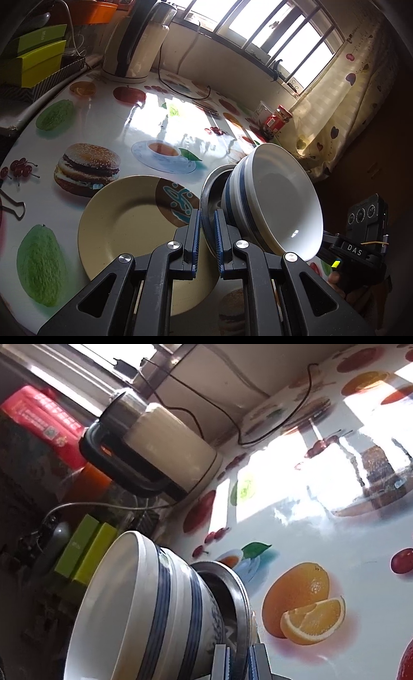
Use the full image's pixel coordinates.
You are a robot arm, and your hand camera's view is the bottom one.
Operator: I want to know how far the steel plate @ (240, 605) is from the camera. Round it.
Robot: Approx. 13 cm.
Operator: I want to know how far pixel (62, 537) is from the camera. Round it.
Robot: Approx. 62 cm.
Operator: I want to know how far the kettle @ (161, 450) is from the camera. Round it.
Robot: Approx. 52 cm.
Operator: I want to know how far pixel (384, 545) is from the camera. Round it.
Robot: Approx. 18 cm.
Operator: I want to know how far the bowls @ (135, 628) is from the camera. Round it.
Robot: Approx. 10 cm.
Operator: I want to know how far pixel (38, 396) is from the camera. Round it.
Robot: Approx. 68 cm.
